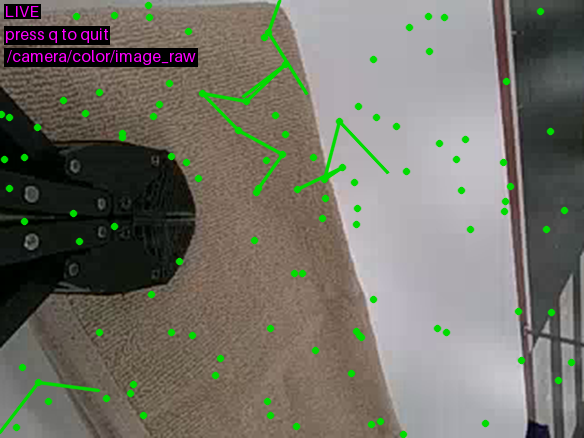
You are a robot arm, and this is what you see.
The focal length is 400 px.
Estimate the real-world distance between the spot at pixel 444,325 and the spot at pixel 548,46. They're about 396.0 cm apart.
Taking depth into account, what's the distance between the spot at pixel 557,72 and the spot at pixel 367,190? They're about 430.8 cm apart.
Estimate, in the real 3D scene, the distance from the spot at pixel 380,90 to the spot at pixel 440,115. It's about 10.3 cm.
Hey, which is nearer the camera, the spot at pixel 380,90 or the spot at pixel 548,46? The spot at pixel 380,90, it seems.
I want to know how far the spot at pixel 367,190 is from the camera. It's 33.9 cm away.
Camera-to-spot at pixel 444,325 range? The camera is 44.4 cm from the spot at pixel 444,325.
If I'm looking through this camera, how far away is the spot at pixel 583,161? Looks like 438.9 cm.
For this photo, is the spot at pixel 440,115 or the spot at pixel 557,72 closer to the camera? The nearer one is the spot at pixel 440,115.
